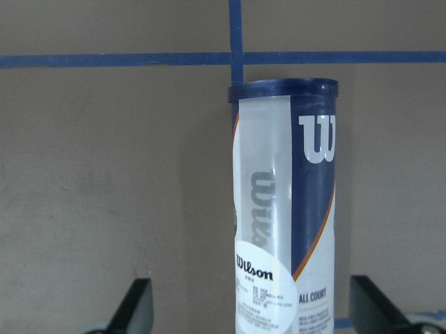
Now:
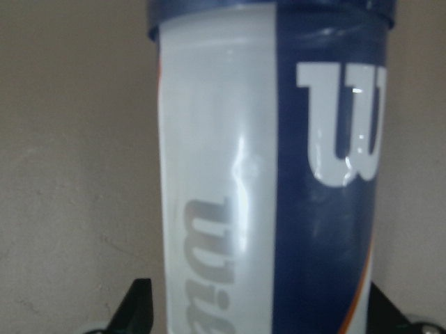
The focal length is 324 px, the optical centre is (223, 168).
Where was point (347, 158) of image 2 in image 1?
[319, 152]
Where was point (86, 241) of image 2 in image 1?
[177, 210]
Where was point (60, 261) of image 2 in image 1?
[162, 223]
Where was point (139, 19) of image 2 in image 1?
[210, 88]
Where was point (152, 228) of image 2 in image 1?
[215, 202]
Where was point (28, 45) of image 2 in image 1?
[151, 103]
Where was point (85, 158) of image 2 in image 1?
[178, 162]
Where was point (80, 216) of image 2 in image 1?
[174, 196]
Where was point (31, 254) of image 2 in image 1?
[145, 219]
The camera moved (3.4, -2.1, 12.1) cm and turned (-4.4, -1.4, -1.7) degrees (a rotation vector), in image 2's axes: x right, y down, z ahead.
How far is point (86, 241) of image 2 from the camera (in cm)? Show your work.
Match in image 1: (177, 210)
Lens distortion: small
Corrected for the turn = (177, 210) rotated by (4.4, 1.4, 1.7) degrees = (184, 184)
Parallax in x = 184 - 86 = 98 px
Pixels from centre = 184 - 223 = -39 px
Depth = (focal length * move right - pixels from centre * move ahead) / parallax = (324 * 3.4 - (-39) * 12.1) / 98 = (1101.6 - (-471.9)) / 98 = 1573.5 / 98 = 16.1 cm
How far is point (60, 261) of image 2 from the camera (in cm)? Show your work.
Match in image 1: (162, 223)
Lens distortion: small
Corrected for the turn = (162, 223) rotated by (4.4, 1.4, 1.7) degrees = (170, 196)
Parallax in x = 170 - 60 = 110 px
Pixels from centre = 170 - 223 = -53 px
Depth = (focal length * move right - pixels from centre * move ahead) / parallax = (324 * 3.4 - (-53) * 12.1) / 110 = (1101.6 - (-641.3)) / 110 = 1742.9 / 110 = 15.8 cm
